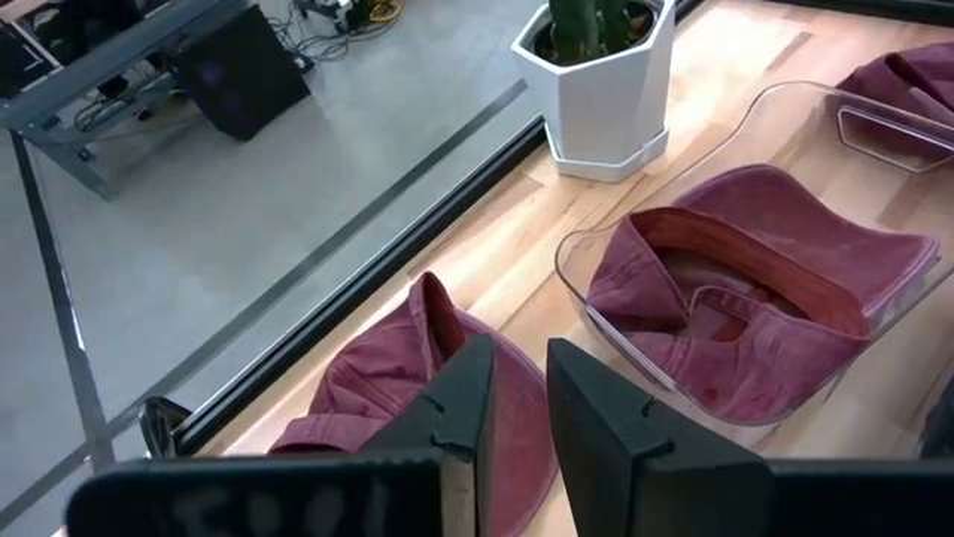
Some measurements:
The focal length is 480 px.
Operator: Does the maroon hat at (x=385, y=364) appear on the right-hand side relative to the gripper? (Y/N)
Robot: N
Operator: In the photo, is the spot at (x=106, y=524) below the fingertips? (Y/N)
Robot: Y
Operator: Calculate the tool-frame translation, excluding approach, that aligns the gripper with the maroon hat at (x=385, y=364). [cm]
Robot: left: 9.6 cm / down: 16.6 cm
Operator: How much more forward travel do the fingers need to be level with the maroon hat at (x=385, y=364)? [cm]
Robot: 27.5 cm
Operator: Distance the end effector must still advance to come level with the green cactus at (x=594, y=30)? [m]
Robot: 0.352 m
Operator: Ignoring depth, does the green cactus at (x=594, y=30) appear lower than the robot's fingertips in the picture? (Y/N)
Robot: N
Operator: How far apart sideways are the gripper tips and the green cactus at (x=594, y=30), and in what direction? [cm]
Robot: right: 8.3 cm
